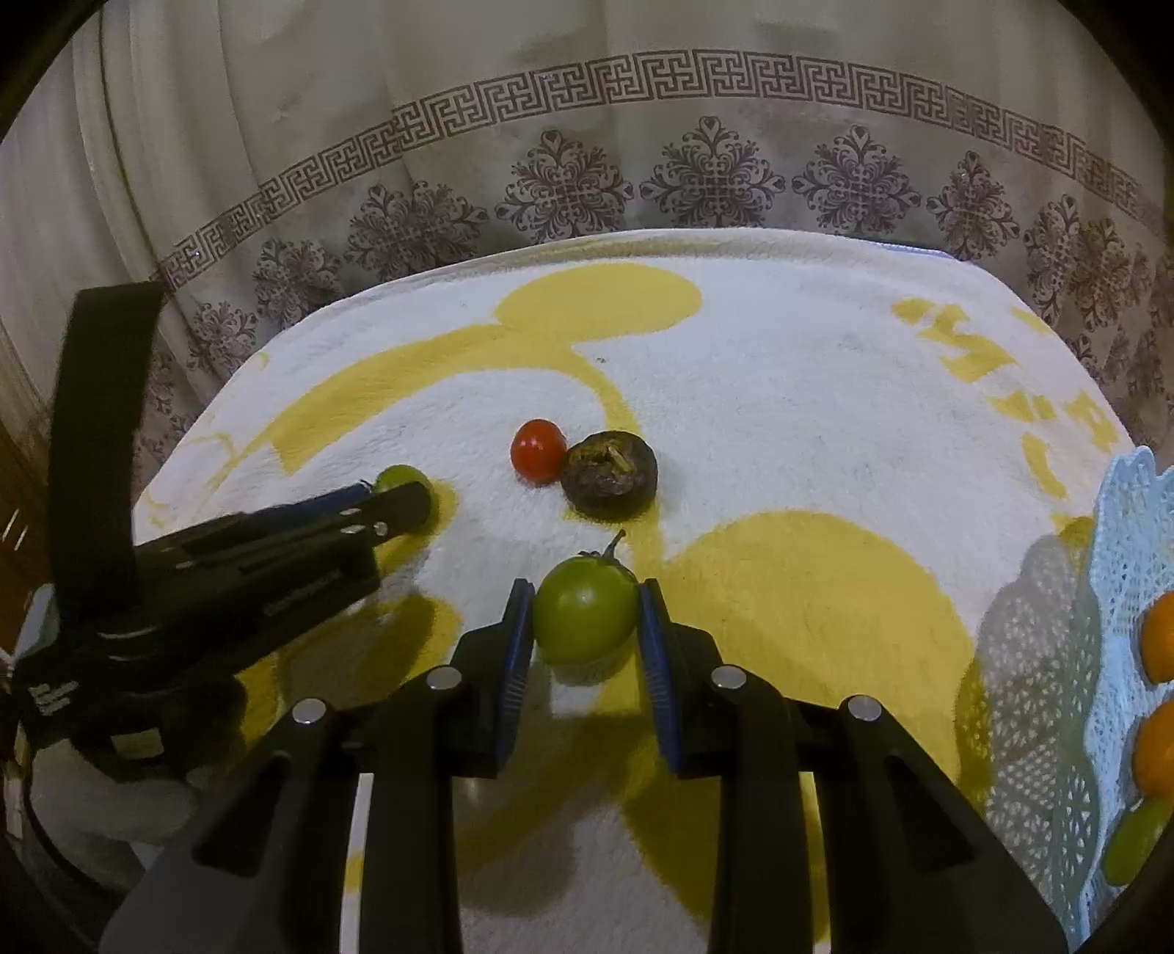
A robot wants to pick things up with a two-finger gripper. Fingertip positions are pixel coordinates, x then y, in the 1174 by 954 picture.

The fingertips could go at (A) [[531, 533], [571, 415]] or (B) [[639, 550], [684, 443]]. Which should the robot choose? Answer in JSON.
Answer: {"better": "A", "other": "slips"}

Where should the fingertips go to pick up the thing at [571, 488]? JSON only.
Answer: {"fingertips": [[486, 482], [688, 452]]}

